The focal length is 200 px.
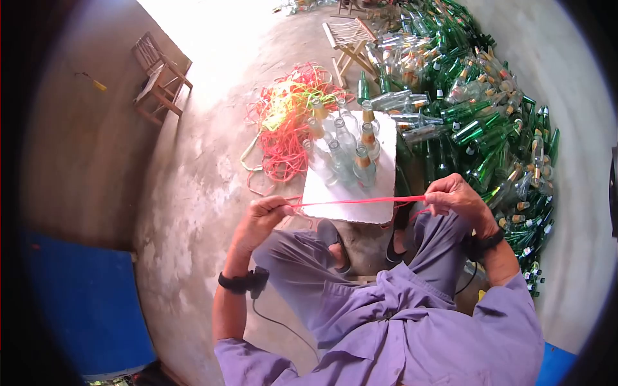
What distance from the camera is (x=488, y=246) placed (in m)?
0.28

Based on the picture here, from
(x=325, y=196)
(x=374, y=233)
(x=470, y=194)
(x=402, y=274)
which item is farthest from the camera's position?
(x=374, y=233)

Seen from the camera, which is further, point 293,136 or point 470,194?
point 293,136

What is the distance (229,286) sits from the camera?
12.08 inches

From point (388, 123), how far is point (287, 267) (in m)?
0.63

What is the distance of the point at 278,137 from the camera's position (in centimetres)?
101.3

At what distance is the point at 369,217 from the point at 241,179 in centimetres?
74.1

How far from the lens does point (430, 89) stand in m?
0.91

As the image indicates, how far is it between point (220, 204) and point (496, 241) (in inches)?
47.76

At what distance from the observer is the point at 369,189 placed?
67.3 cm

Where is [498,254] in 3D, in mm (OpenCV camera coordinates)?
(345, 120, 261)

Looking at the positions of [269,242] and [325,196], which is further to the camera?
[325,196]

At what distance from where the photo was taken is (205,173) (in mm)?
1137

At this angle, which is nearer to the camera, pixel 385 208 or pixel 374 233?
pixel 385 208

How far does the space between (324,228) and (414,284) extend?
0.51m

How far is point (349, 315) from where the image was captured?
39.3 centimetres

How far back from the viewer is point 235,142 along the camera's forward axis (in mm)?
1150

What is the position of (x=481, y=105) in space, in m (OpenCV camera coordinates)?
(0.723, -0.399, 0.617)

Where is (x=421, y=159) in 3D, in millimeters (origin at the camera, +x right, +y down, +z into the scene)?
(483, -165, 880)

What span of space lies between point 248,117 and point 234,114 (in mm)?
226

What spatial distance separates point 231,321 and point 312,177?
0.56 meters

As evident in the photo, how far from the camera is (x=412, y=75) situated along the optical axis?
3.010 feet

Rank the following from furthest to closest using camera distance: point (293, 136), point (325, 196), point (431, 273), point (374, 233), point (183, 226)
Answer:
point (183, 226), point (293, 136), point (374, 233), point (325, 196), point (431, 273)
